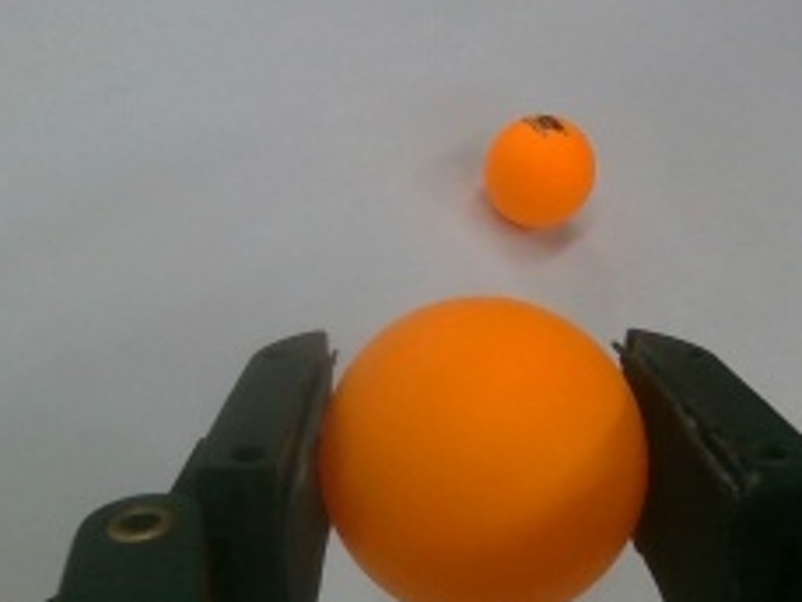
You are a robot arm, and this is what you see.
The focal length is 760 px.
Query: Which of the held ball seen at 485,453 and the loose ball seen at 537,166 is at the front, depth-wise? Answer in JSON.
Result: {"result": "held ball"}
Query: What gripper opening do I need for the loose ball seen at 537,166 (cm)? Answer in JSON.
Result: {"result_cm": 3.9}
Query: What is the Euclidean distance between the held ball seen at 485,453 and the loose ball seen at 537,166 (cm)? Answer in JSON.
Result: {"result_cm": 20.9}
